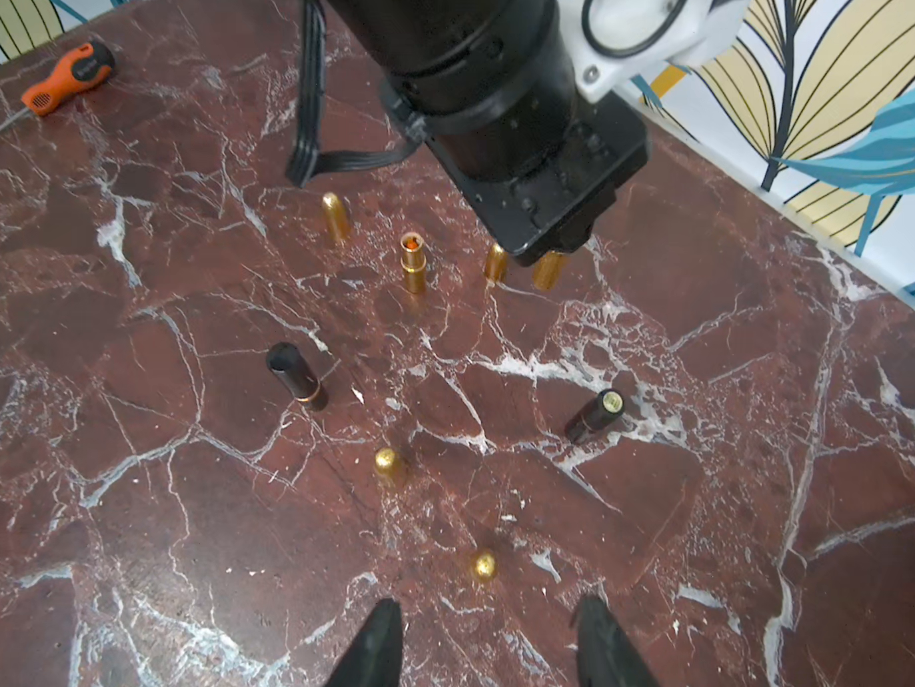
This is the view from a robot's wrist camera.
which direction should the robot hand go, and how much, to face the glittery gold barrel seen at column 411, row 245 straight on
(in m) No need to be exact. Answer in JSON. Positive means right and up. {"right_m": -0.06, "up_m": 0.01}
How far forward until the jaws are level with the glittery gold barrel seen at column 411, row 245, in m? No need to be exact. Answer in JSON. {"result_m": 0.28}
